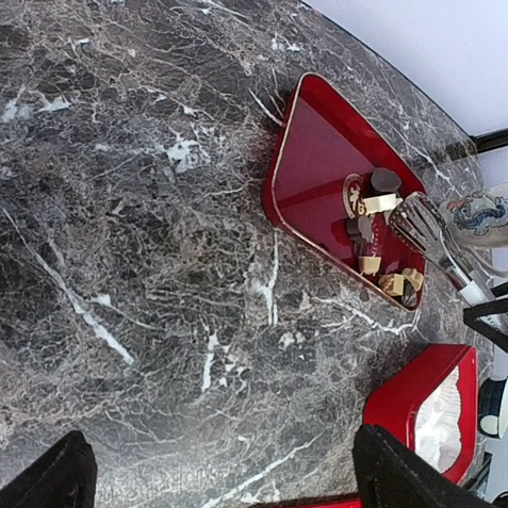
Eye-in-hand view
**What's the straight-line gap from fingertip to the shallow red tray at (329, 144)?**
306 mm

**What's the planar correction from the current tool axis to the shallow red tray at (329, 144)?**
104 mm right, then 52 mm up

